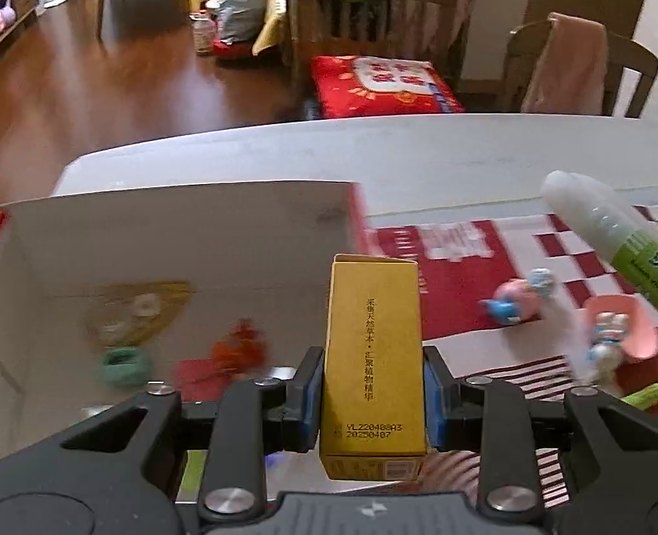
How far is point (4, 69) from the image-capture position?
244.9 centimetres

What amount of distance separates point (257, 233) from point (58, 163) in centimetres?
181.1

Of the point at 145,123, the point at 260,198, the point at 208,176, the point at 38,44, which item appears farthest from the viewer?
the point at 38,44

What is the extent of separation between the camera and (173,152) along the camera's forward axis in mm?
535

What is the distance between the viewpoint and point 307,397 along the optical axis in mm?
115

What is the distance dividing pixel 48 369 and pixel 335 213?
259 mm

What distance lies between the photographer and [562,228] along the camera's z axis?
463 millimetres

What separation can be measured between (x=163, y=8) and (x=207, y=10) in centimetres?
87.5

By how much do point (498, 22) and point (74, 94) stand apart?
2.16 m

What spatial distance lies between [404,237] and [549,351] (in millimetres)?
169

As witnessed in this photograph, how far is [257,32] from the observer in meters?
2.24

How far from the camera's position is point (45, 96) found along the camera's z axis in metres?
2.17

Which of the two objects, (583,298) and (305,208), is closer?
(305,208)

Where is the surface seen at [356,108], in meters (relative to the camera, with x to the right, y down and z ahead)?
(0.056, -0.348, 1.020)

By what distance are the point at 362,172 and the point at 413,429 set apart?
421 millimetres

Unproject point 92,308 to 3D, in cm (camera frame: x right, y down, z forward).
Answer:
(-20.0, 3.6, 37.2)

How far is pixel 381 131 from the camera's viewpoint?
1.873 feet

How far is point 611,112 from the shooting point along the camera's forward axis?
1.04m

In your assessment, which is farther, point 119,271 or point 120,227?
point 119,271

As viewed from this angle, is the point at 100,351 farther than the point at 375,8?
No

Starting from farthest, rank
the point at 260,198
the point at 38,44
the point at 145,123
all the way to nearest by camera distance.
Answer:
the point at 38,44 → the point at 145,123 → the point at 260,198

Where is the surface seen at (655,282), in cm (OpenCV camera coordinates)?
(10.3, 0.6, 12.9)

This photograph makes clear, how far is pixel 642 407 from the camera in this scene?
1.008ft
